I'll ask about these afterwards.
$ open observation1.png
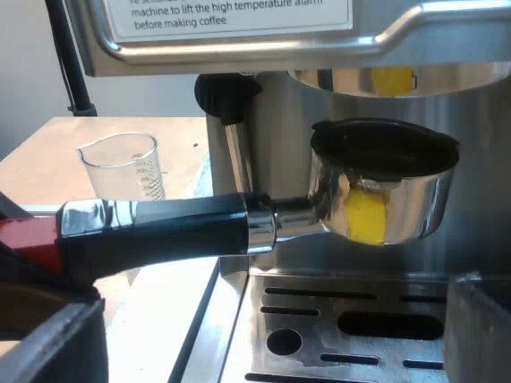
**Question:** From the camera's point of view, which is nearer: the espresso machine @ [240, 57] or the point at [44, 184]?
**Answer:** the espresso machine @ [240, 57]

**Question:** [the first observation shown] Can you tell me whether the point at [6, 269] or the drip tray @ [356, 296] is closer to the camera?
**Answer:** the point at [6, 269]

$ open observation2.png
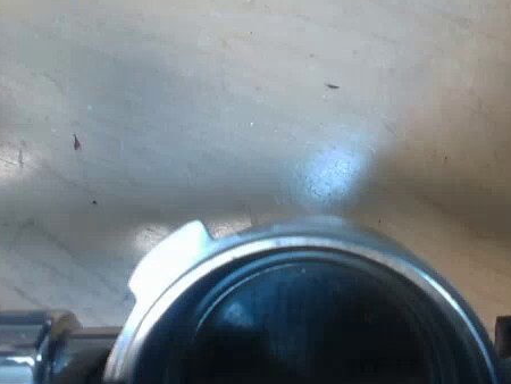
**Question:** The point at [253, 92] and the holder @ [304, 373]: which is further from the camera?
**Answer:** the point at [253, 92]

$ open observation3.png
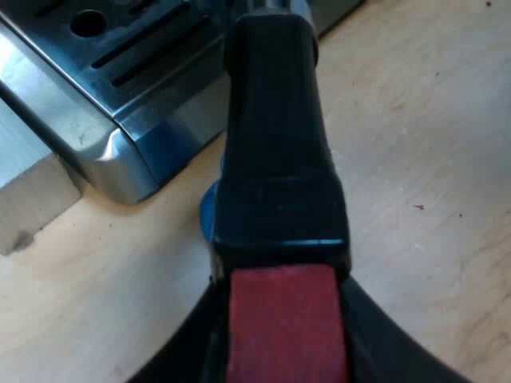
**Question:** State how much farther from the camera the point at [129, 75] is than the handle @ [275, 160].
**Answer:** roughly 149mm

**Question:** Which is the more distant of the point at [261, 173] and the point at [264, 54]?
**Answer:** the point at [264, 54]

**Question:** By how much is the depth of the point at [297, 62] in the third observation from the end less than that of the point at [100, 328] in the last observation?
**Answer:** 88mm

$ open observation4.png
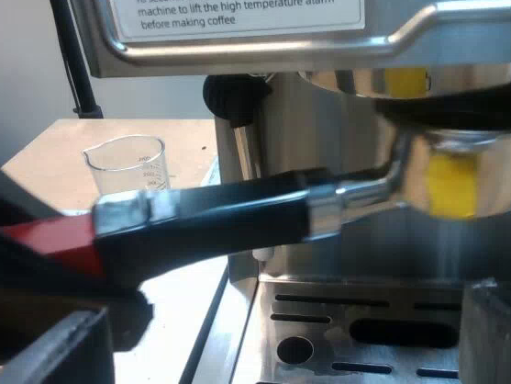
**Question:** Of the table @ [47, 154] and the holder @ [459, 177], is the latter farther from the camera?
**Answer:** nope

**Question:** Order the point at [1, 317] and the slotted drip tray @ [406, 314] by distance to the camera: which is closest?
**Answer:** the point at [1, 317]

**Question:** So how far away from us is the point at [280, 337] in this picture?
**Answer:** roughly 302mm

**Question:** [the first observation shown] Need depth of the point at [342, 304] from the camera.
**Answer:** roughly 314mm

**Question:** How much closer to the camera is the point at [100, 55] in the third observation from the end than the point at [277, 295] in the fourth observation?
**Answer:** 56mm

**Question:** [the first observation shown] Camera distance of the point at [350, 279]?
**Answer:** roughly 330mm

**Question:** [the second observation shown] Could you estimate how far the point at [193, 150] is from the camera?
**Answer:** roughly 269mm

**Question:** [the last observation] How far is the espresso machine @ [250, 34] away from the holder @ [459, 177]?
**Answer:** roughly 82mm

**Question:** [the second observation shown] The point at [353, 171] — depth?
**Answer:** roughly 254mm

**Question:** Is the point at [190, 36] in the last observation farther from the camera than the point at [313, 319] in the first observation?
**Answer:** nope

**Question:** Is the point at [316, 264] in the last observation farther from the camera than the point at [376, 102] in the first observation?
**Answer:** yep

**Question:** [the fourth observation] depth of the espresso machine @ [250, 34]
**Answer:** roughly 158mm

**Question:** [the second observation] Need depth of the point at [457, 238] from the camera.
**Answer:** roughly 247mm

